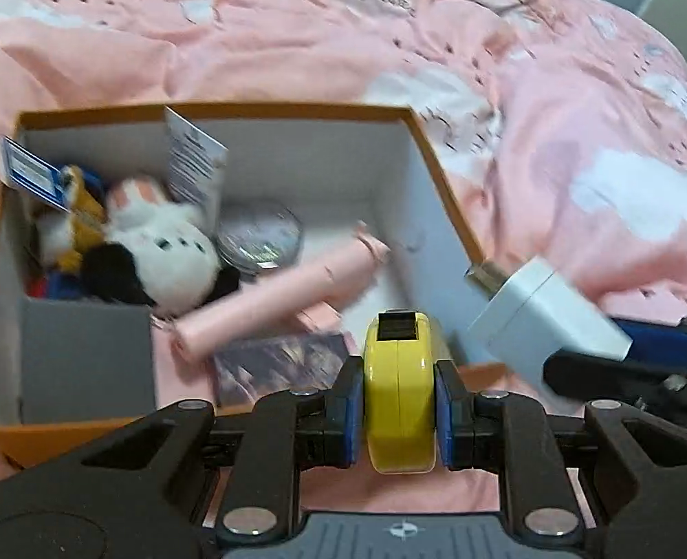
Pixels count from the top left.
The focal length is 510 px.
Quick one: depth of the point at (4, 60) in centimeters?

33.3 centimetres

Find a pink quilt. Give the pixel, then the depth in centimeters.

(606, 134), 47.6 centimetres

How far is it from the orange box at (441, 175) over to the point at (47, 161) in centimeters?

29.0 centimetres

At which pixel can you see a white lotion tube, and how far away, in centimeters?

not in frame

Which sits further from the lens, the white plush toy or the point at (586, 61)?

the point at (586, 61)

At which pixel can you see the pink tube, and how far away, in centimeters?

(276, 303), 34.1 centimetres

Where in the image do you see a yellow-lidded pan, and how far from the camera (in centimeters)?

not in view

